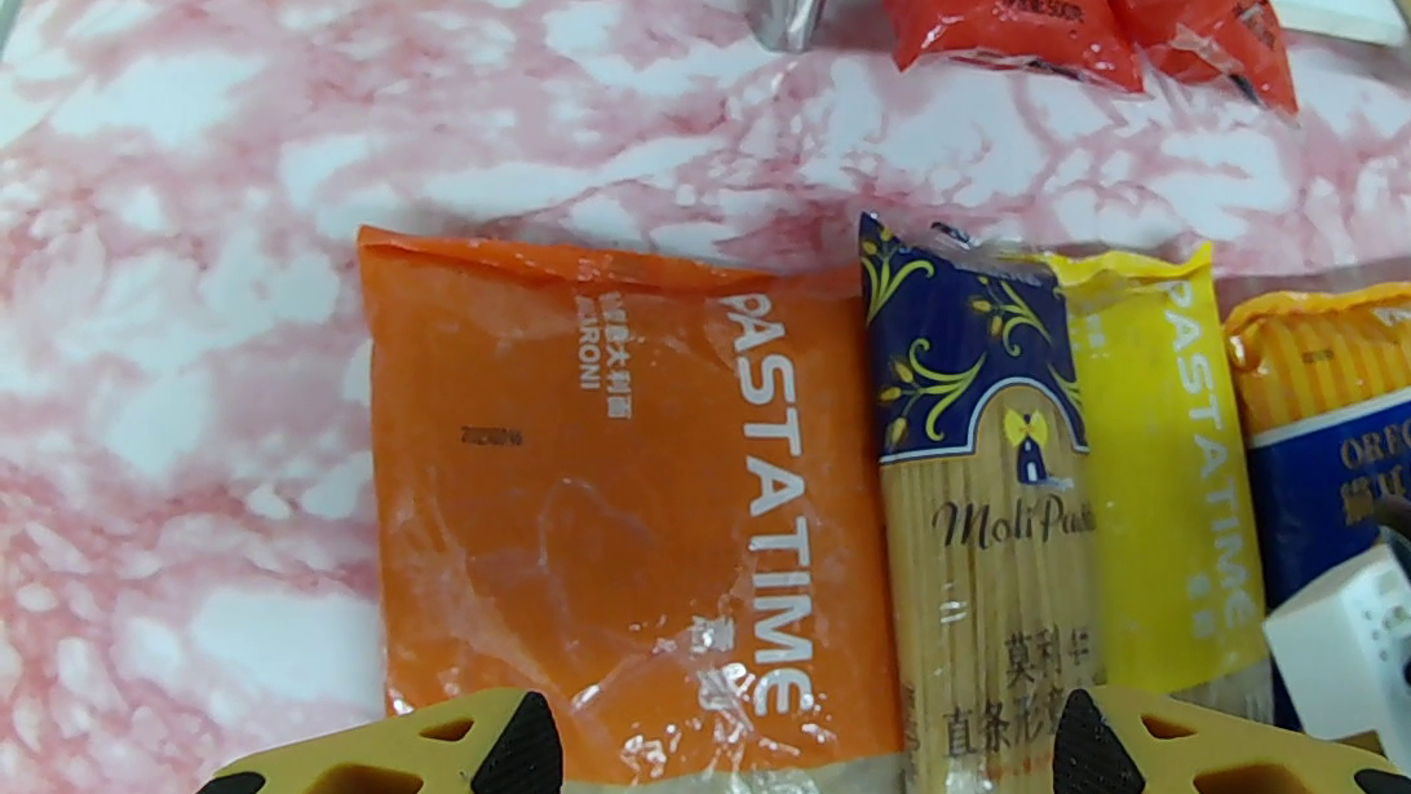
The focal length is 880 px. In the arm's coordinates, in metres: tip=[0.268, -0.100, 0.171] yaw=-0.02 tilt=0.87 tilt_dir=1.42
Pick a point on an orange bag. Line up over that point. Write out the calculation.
Orange bag: at (628, 481)
Spot straight below the gripper: (681, 671)
Error right in the picture ~ -0.014 m
Error up in the picture ~ 0.048 m
Picture right, in the arm's axes = (cos(yaw), sin(yaw)) = (cos(-0.02), sin(-0.02)) = (1.000, -0.020)
Picture up, in the arm's axes = (-sin(yaw), cos(yaw)) = (0.020, 1.000)
Move = error right * picture right + error up * picture up = -0.014 * (1.000, -0.020) + 0.048 * (0.020, 1.000) = (-0.013, 0.048) m
New position = tip + move = (0.268, -0.100) + (-0.013, 0.048) = (0.255, -0.052) m
Distance to move = sqrt((-0.013)**2 + 0.048**2) = 0.050 m
Lined up before moving (within 0.02 m)? 0.050 >= 0.02, so no
